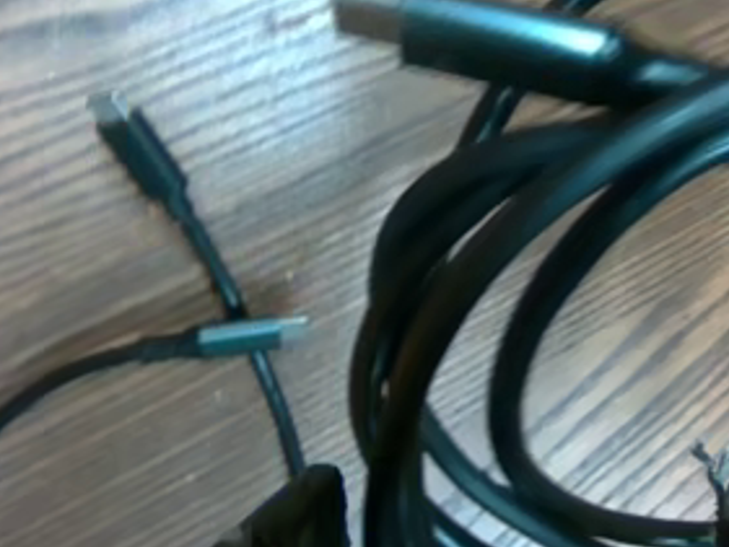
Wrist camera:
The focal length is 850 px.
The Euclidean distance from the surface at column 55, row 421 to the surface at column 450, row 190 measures 18.8 cm.
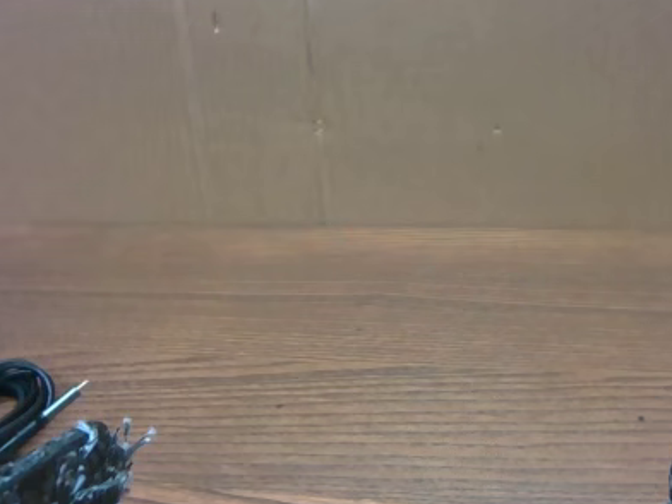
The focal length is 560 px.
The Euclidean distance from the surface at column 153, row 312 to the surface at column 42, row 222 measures 32.6 cm.
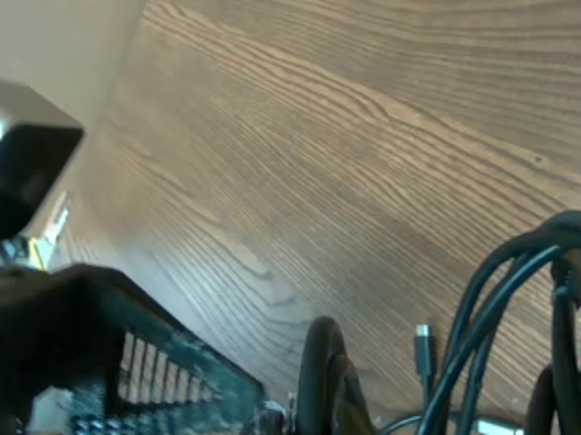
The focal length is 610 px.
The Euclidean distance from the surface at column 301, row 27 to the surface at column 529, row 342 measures 33.4 cm.
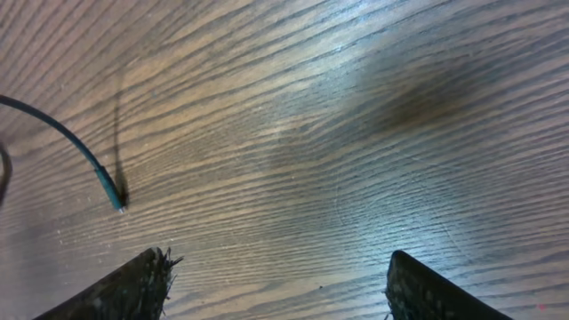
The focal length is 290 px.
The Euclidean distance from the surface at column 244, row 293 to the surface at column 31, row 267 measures 24.9 cm.
